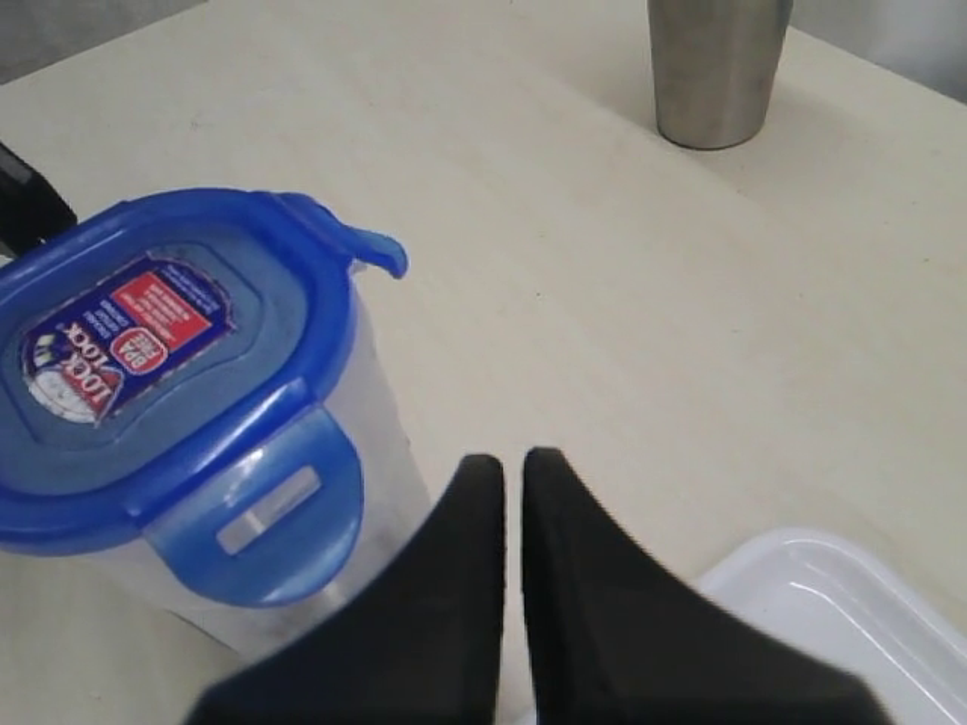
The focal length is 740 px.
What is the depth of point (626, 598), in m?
0.07
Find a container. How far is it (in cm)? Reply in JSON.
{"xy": [203, 441], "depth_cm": 12.2}
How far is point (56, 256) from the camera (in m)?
0.15
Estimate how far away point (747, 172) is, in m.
0.42
